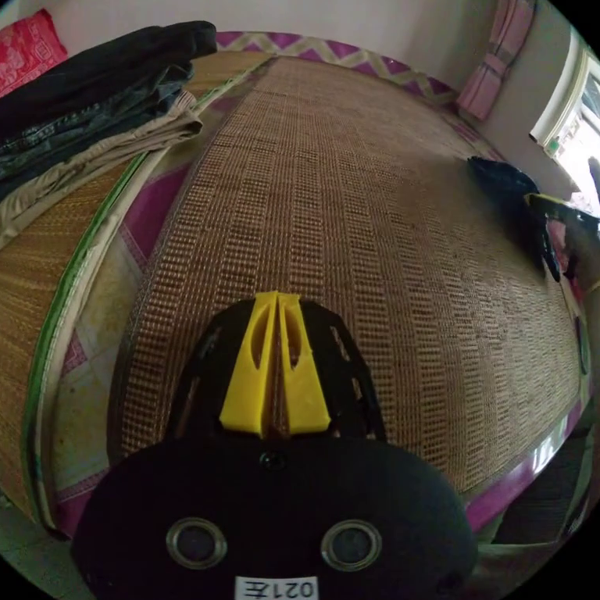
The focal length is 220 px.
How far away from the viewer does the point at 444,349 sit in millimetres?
255

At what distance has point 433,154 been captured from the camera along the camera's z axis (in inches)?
21.04

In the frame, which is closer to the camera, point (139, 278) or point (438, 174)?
point (139, 278)

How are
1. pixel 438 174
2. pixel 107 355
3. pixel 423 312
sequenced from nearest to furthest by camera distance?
1. pixel 107 355
2. pixel 423 312
3. pixel 438 174

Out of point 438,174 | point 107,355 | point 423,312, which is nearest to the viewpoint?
point 107,355

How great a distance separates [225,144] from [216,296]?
30.7 cm

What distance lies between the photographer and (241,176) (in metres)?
0.301

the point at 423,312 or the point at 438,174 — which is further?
the point at 438,174

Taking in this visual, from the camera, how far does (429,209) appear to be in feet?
1.223

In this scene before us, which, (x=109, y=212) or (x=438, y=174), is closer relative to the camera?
(x=109, y=212)

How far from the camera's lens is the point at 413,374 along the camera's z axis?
23.2 cm

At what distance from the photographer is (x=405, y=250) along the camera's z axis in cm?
30.8

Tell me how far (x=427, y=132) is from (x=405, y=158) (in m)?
0.447

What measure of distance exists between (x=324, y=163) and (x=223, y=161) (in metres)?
0.183

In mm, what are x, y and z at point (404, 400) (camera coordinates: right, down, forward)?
(118, 112, 218)

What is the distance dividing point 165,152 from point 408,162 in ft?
1.810

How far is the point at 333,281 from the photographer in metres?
0.260

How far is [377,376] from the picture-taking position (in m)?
0.222

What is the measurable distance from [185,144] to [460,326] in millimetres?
590

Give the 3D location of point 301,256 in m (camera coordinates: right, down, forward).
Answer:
(0.002, -0.053, 0.265)

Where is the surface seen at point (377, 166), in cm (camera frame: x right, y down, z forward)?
(17.0, -28.1, 40.1)

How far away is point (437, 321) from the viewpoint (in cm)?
26.9

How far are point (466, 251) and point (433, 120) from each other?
1.069 m
